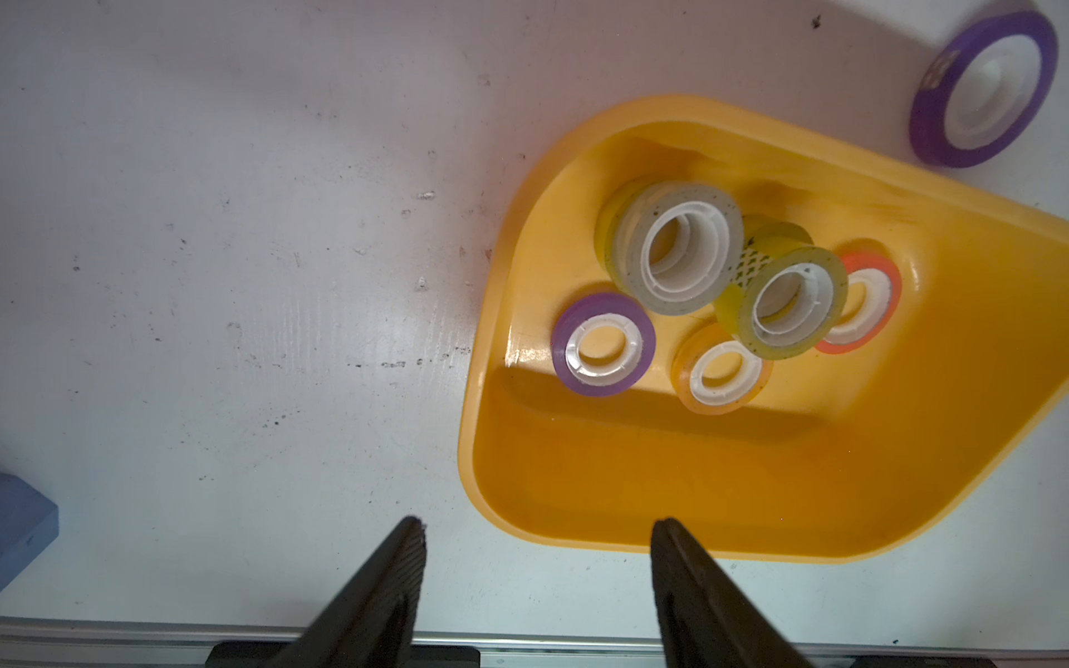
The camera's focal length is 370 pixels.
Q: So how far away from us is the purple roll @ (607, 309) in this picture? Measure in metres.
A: 0.180 m
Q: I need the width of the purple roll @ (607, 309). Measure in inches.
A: 2.1 in
